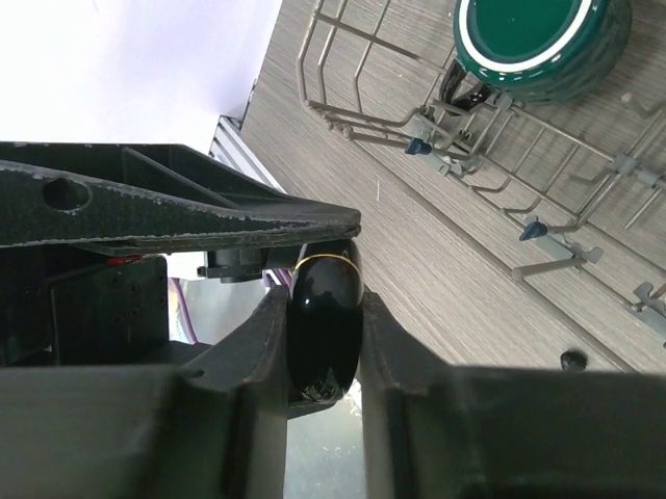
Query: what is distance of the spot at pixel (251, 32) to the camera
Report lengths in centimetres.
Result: 65.9 centimetres
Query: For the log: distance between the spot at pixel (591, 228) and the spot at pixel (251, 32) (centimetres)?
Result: 58.9 centimetres
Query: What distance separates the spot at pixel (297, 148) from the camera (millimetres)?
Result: 571 millimetres
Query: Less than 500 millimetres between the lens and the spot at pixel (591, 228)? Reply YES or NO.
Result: YES
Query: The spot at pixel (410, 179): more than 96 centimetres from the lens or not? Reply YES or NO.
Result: NO
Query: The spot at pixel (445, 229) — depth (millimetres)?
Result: 402 millimetres
